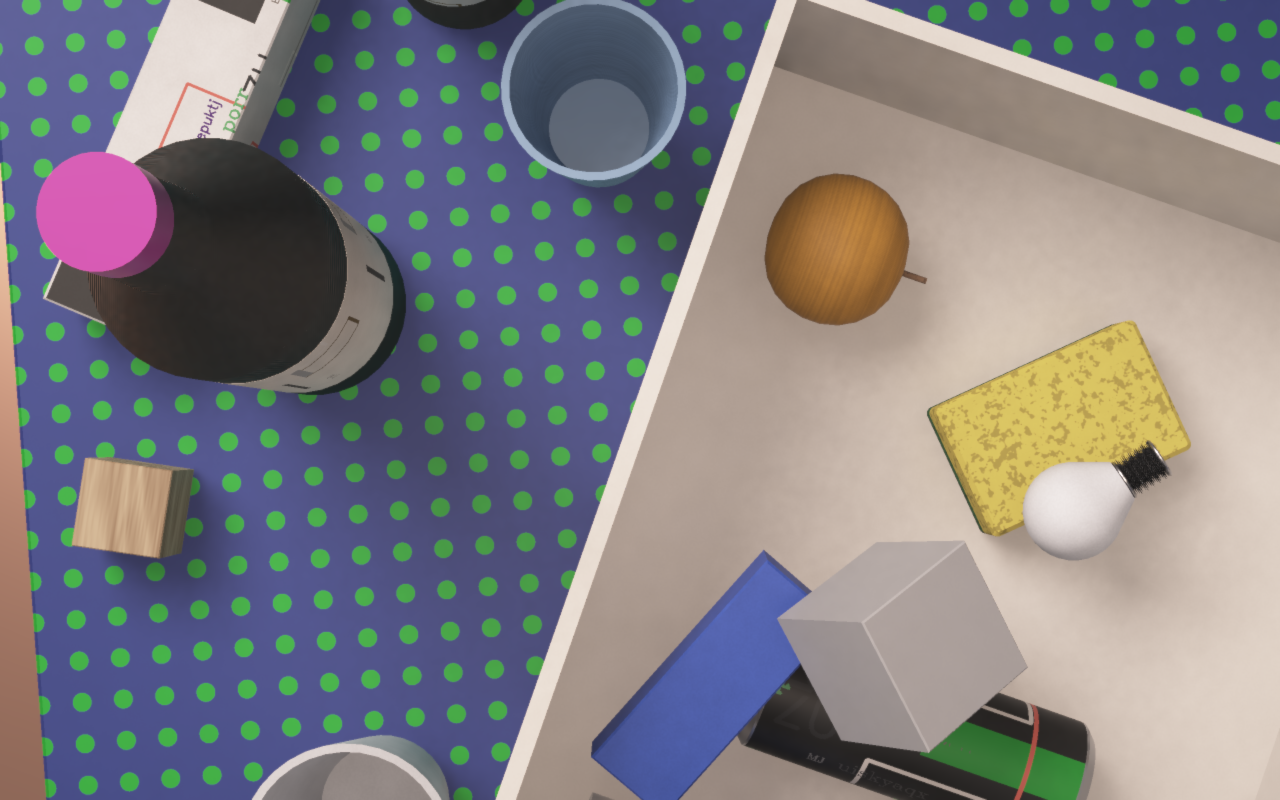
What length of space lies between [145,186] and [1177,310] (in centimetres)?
45.6

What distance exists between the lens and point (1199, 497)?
74.6 cm

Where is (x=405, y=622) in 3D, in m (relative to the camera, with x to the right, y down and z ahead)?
(-0.097, 0.092, 0.748)

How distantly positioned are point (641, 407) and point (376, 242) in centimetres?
14.6

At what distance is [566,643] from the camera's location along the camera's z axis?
628 mm

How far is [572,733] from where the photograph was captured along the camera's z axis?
74.4 centimetres

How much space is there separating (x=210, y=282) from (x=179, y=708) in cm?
28.9

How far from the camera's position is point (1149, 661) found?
74.4cm

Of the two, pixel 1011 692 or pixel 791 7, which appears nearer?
pixel 791 7

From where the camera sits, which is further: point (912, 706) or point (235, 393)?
point (235, 393)

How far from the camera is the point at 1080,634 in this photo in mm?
745

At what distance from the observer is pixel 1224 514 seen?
746 mm

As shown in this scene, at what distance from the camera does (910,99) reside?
72.5 cm

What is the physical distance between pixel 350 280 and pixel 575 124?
17.5 cm

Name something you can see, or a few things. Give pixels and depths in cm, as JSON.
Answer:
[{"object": "cup", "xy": [593, 90], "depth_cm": 74.9}]

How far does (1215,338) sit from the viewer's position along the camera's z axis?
747 millimetres

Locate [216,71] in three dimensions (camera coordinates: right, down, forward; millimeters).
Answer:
(-167, -129, 711)
